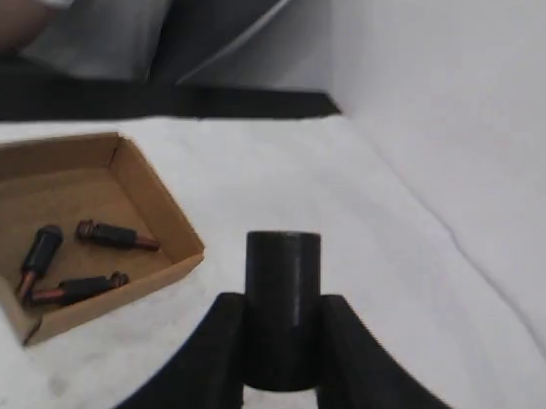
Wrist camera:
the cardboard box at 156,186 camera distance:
0.464 meters.
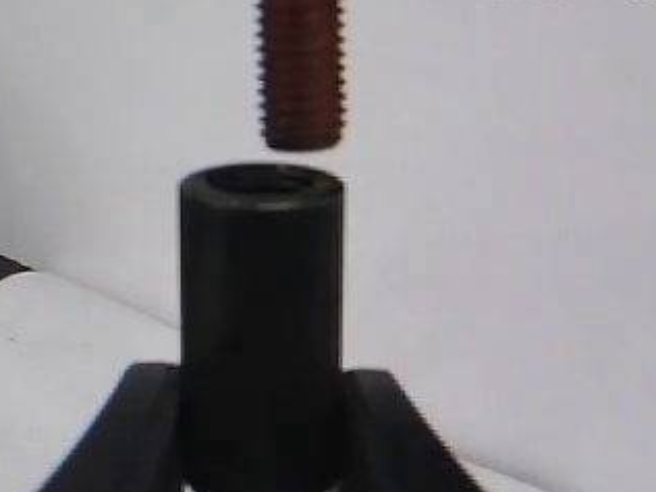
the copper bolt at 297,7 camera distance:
0.105 meters.
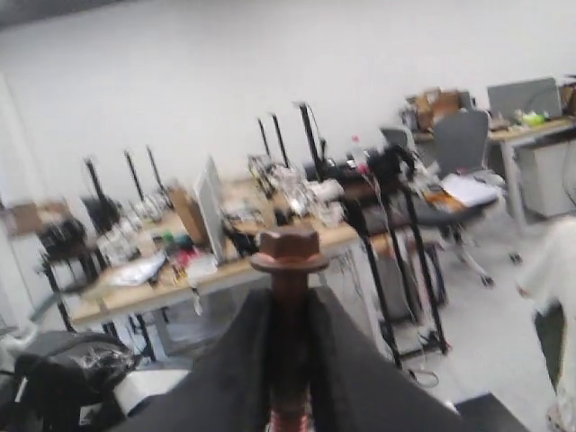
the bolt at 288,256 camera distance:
0.103 meters.
